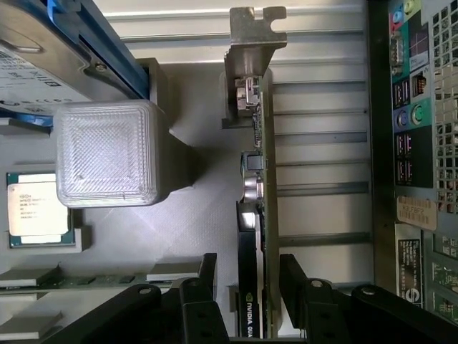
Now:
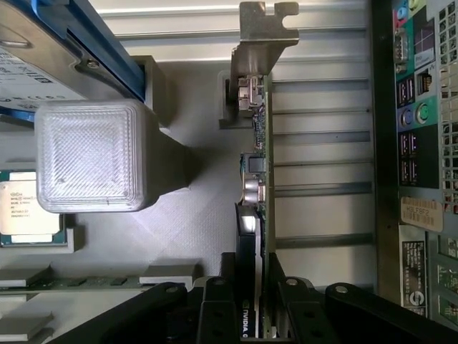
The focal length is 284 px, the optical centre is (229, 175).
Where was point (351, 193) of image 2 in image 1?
[349, 193]
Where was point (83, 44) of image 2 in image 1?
[92, 48]
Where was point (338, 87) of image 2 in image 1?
[337, 89]
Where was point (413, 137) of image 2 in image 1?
[409, 138]
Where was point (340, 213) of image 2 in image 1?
[339, 212]
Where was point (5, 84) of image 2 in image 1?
[15, 87]
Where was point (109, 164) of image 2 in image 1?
[124, 161]
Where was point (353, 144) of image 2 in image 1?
[352, 144]
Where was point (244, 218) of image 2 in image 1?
[244, 214]
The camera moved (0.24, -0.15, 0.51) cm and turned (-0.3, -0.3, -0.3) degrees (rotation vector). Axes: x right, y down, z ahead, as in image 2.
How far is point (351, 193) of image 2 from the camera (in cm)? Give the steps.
Match in image 1: (349, 193)
Lens distortion: small
Without the rotation = (349, 193) rotated by (0.3, 0.3, 0.3) degrees = (351, 192)
Disparity in y = 192 − 193 = -1 px, too small to triangulate
Estimated depth ≈ 21.4 cm
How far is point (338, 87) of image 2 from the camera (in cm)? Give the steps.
Match in image 1: (337, 89)
Lens distortion: small
Without the rotation = (337, 89) rotated by (0.3, 0.3, 0.3) degrees = (339, 88)
Disparity in x = 339 − 338 = 1 px, too small to triangulate
Estimated depth ≈ 21.3 cm
